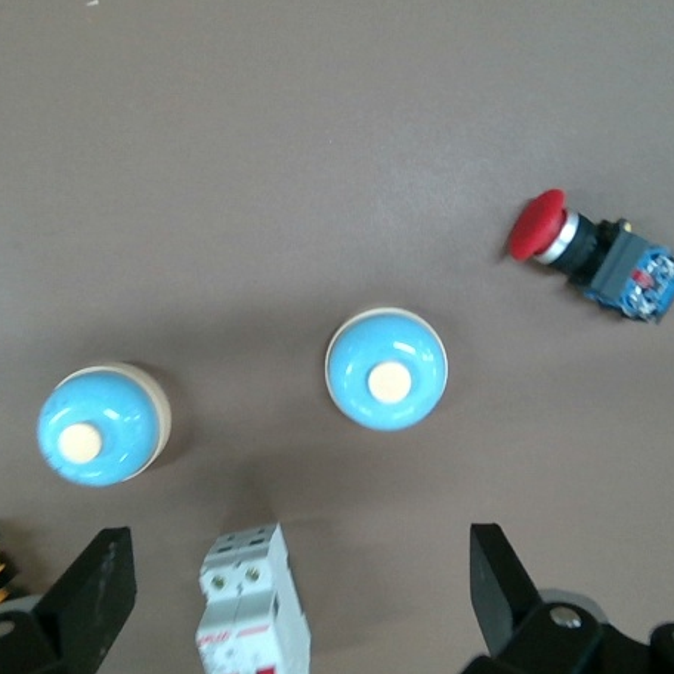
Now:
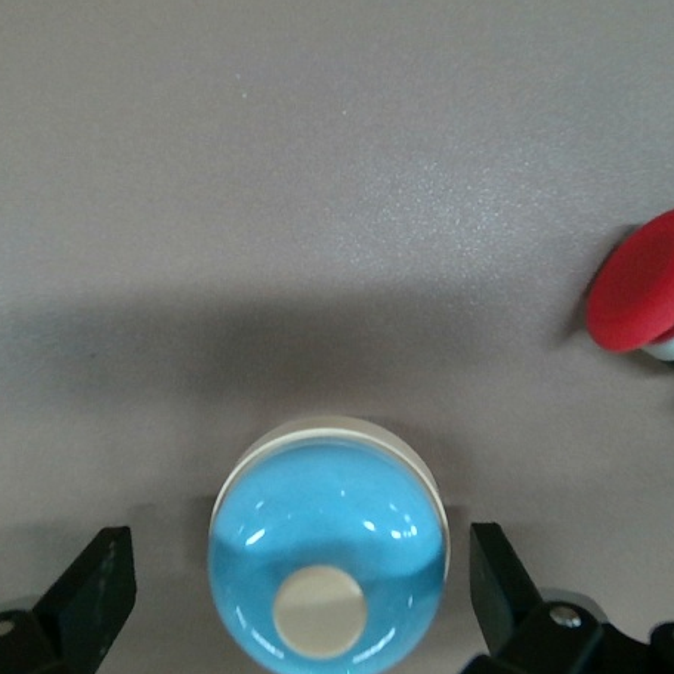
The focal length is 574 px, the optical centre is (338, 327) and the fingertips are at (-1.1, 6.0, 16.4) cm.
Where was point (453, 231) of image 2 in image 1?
[440, 206]
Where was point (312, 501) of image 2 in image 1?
[379, 339]
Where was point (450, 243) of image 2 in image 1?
[439, 212]
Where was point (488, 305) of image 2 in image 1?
[461, 244]
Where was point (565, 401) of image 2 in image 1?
[503, 291]
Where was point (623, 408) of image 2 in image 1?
[533, 293]
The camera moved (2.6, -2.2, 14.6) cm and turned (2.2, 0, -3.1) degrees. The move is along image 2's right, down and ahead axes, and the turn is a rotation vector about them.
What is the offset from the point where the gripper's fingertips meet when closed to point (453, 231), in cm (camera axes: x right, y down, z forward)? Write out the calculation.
In image 1: (440, 206)
Lens distortion: small
With the camera's turn undone = (440, 206) rotated by (-2.2, 0, 3.1) degrees = (445, 234)
Parallax in x = 445 − 453 = -8 px, too small to triangulate
Depth ≈ 15.1 cm
Right of the camera = (x − centre x) × depth / focal length = (453 − 338) × 15.1 / 574 = 3.0 cm
Down from the camera = (y − centre y) × depth / focal length = (231 − 327) × 15.1 / 574 = -2.5 cm
From the fingertips = (right, down, depth) − fingertips = (3.0, -2.5, 15.1) − (-1.1, 6.0, 16.4) = (4.1, -8.5, -1.3) cm
Would the fingertips close on that exact spot? no
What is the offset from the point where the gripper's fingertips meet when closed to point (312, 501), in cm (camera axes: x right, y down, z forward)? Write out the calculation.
In image 1: (379, 339)
Lens distortion: small
With the camera's turn undone = (379, 339) rotated by (-2.2, 0, 3.1) degrees = (378, 363)
Parallax in y = 363 − 501 = -138 px
Pixels from centre = 363 − 327 = 36 px
Depth = (focal length × move down − pixels from centre × move ahead) / parallax = (574 × (-2.2) − 36 × 14.6) / (-138) = (-1262.8 − 525.6) / (-138) = -1788.4 / (-138) = 13.0 cm
Right of the camera = (x − centre x) × depth / focal length = (312 − 338) × 13.0 / 574 = -0.6 cm
Down from the camera = (y − centre y) × depth / focal length = (501 − 327) × 13.0 / 574 = 3.9 cm
From the fingertips = (right, down, depth) − fingertips = (-0.6, 3.9, 13.0) − (-1.1, 6.0, 16.4) = (0.5, -2.1, -3.4) cm
Would the fingertips close on that exact spot? no
